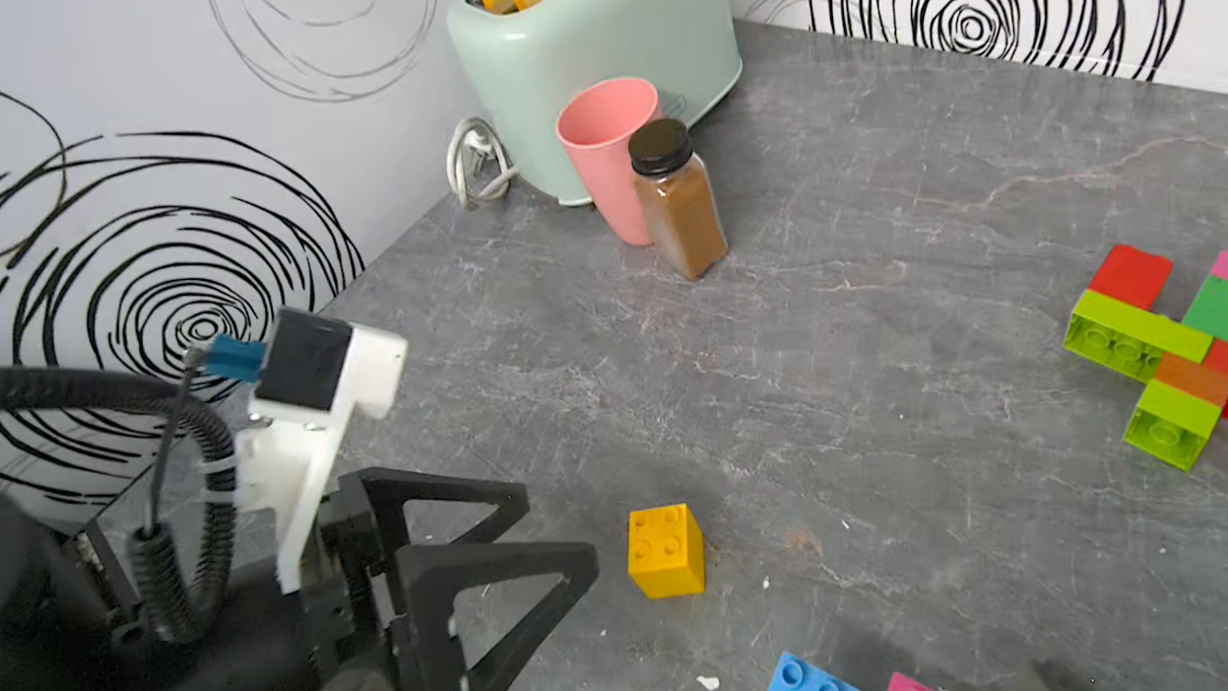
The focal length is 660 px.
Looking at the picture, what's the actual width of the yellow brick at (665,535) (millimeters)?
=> 38 millimeters
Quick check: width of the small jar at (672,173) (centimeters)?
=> 5.0 centimeters
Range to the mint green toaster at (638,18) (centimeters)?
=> 51.2 centimeters
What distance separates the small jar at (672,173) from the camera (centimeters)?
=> 43.9 centimeters
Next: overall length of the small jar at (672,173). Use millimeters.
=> 112 millimeters
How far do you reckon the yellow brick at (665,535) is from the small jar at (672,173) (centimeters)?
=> 21.7 centimeters
